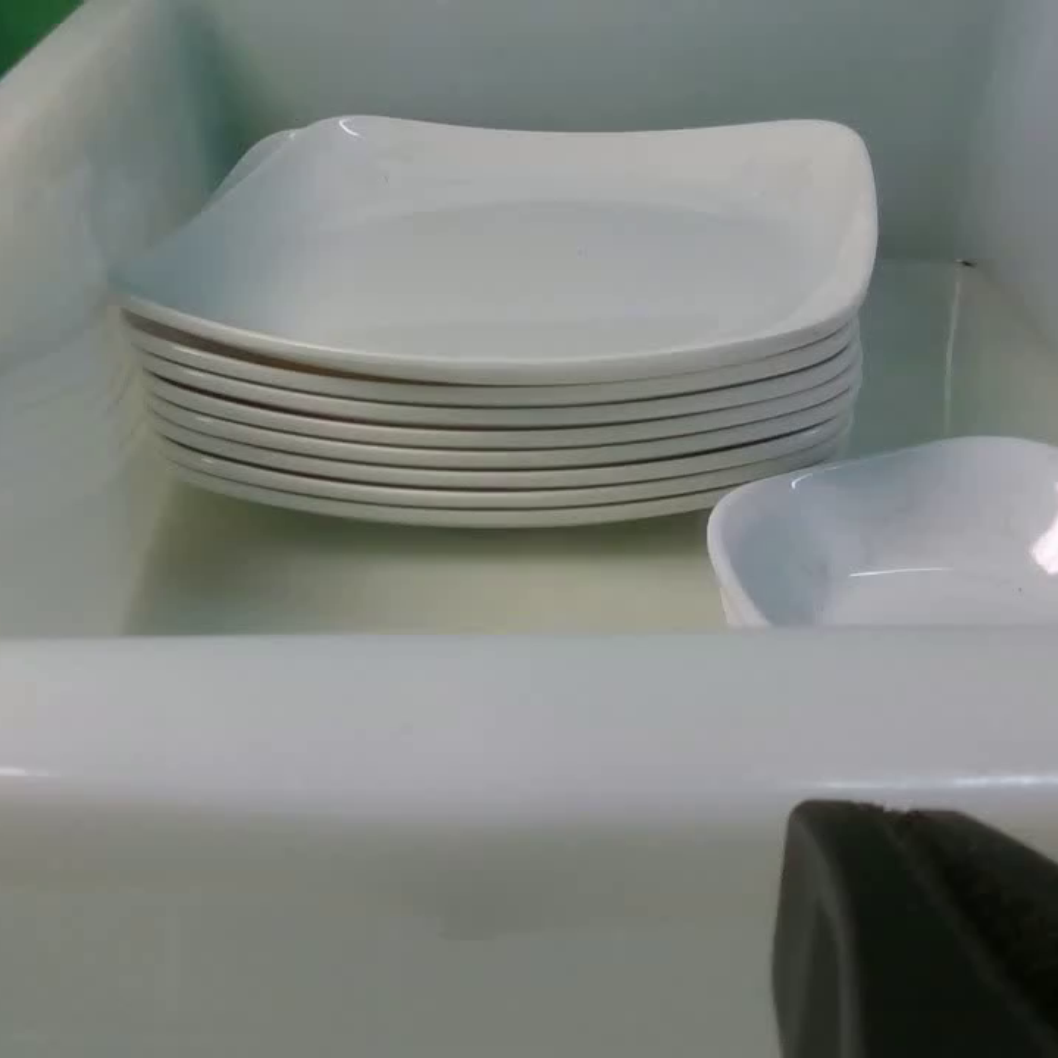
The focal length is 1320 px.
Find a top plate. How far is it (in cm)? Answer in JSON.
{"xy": [425, 252], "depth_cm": 46.6}
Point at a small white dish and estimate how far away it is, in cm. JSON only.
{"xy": [967, 531], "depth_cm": 36.1}
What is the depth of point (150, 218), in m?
0.468
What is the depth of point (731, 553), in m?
0.327
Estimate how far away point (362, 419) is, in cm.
39.0
